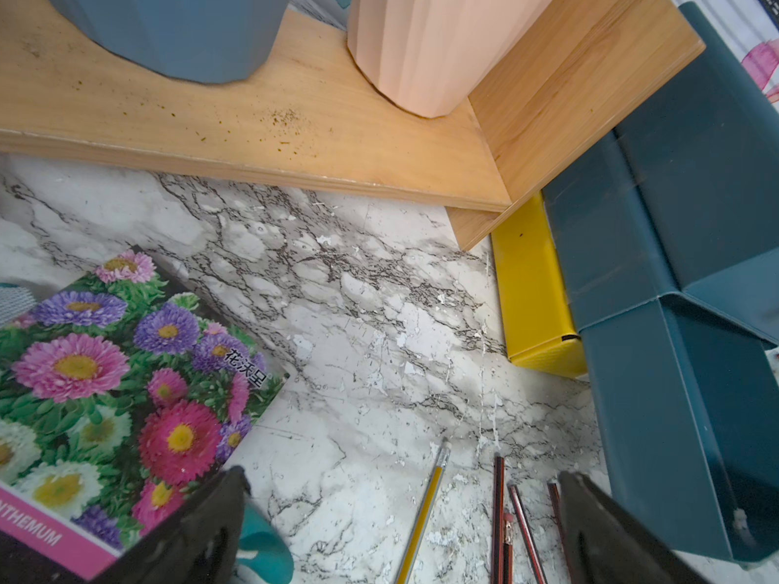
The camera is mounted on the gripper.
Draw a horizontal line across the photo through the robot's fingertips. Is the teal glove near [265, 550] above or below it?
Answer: Below
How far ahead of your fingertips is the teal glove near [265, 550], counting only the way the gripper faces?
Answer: 32 mm
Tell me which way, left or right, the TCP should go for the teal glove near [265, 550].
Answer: Left
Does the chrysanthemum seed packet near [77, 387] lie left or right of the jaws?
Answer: Left
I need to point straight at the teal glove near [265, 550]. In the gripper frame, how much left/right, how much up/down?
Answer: Left by 67 mm / down by 91 mm
